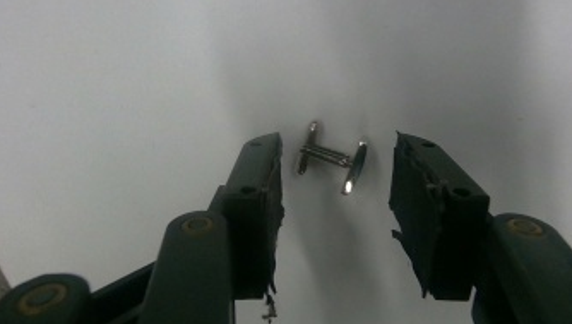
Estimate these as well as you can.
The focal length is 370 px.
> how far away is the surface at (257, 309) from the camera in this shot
About 136mm
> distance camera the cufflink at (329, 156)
About 115mm
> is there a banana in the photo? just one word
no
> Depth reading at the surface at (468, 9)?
About 106mm
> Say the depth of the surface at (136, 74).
About 112mm
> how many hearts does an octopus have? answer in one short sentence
an octopus has three hearts.
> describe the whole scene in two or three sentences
two dark gripper fingers with worn, ragged inner edges reach in from the bottom of the view. between them, a small silvery metal object with a bar joining two end pieces lies on a plain whitish surface. the background is otherwise mostly empty, with some soft shadows.
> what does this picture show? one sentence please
a small shiny metal piece that looks like a cufflink sits on a pale surface between two dark gripper fingers.
